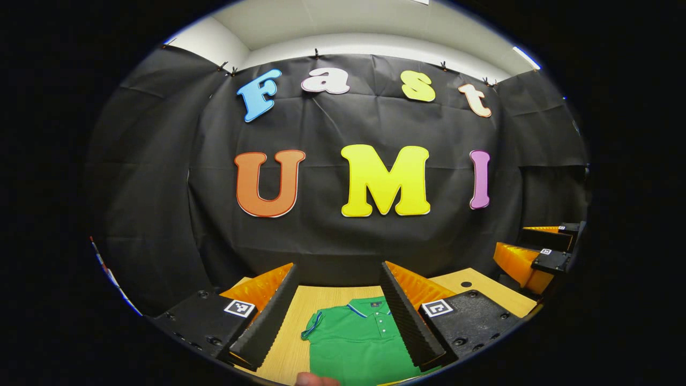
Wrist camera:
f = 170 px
estimated depth of the spot at pixel (228, 274)	22 inches.
farther one between the spot at pixel (446, 305) and the spot at pixel (255, 244)	The spot at pixel (255, 244).
depth reading for the spot at pixel (469, 243)	22 inches.
the spot at pixel (387, 240) observed depth	23 inches.
depth of the spot at pixel (281, 172)	23 inches.
the spot at pixel (412, 212) camera depth	23 inches.
distance from the spot at pixel (281, 172) to the spot at pixel (228, 274)	23 inches.
